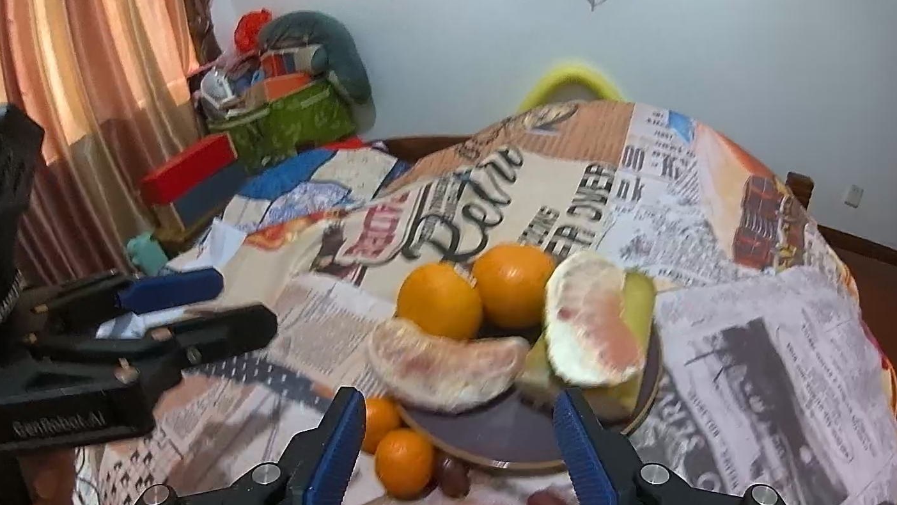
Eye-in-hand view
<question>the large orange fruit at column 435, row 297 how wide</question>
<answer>Best guess: 59 millimetres.</answer>
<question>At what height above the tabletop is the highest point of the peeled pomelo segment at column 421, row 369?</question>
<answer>It reaches 45 millimetres.</answer>
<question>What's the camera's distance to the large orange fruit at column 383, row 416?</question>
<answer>Depth: 226 millimetres.</answer>
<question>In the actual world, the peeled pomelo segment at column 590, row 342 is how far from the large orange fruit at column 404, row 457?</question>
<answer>My estimate is 116 millimetres.</answer>
